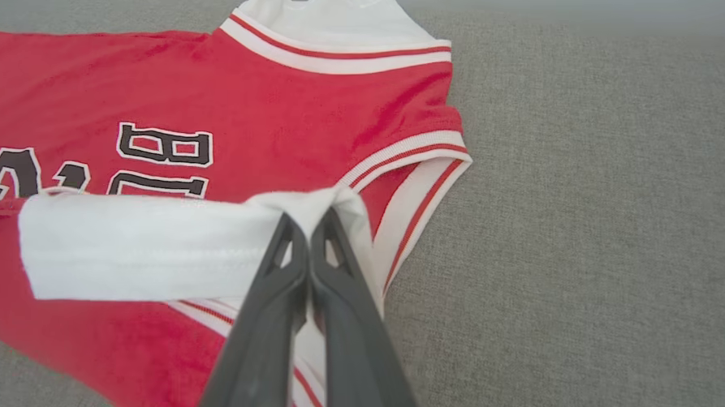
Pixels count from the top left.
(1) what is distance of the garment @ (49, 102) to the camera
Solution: 24.6 cm
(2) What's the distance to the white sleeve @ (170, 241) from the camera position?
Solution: 11.9 cm
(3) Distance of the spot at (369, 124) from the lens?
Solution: 21.9 cm
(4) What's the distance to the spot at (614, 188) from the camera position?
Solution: 20.9 cm
